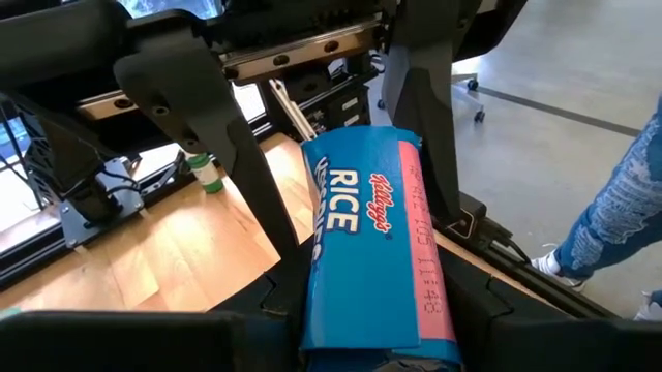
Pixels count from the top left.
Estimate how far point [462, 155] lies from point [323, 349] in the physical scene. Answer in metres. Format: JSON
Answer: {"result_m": 1.856}
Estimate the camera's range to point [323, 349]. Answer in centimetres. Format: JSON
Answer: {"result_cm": 6.2}
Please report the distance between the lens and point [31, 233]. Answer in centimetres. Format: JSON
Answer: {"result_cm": 58.3}
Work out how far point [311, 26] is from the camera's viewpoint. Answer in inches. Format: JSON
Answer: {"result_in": 5.0}
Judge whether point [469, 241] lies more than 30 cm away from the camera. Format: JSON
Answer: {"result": true}
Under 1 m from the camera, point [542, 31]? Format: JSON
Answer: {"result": false}
